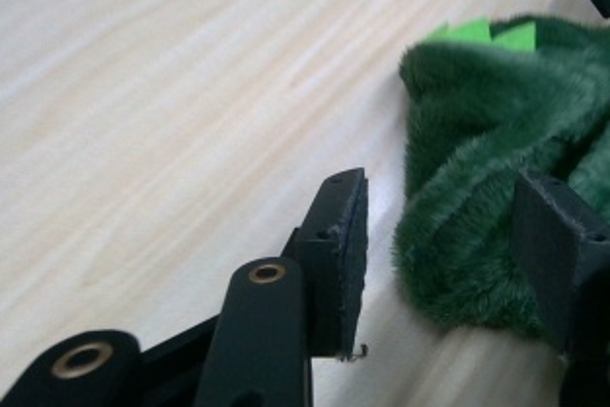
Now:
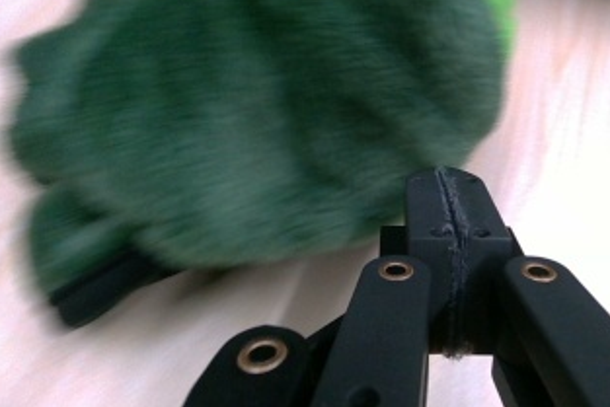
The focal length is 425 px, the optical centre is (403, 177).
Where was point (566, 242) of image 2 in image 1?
out of view
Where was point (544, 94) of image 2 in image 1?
out of view
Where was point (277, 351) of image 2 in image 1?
on the gripper
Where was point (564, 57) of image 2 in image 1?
out of view
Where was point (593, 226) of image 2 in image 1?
out of view
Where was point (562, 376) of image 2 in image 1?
on the gripper
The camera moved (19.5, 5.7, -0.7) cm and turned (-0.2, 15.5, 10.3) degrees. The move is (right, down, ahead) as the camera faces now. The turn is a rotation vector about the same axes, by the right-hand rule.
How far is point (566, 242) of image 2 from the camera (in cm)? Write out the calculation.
Match in image 1: out of view, so can't triangulate
Depth ≈ 15.8 cm
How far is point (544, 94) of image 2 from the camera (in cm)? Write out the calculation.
Match in image 1: out of view, so can't triangulate
Depth ≈ 19.7 cm
